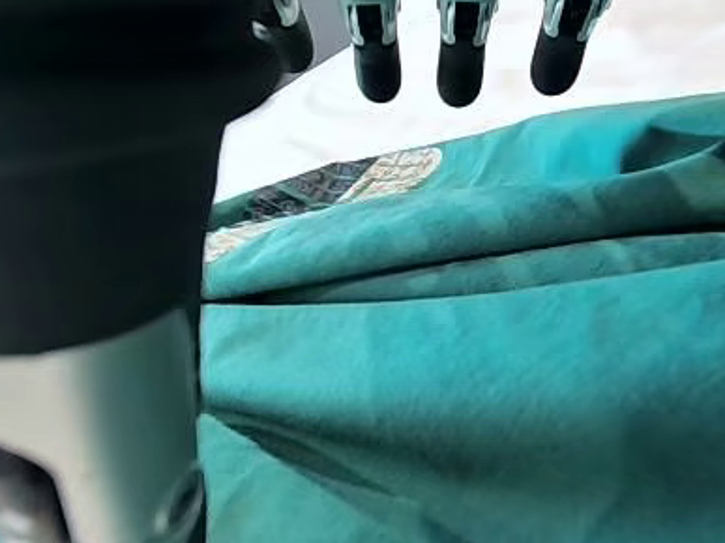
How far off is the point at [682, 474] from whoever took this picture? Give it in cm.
10.9

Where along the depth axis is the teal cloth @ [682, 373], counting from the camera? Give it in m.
0.115

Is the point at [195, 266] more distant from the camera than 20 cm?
No

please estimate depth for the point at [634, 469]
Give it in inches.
4.5

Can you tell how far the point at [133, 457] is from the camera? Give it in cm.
7.7

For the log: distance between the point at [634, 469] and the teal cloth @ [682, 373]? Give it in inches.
0.9

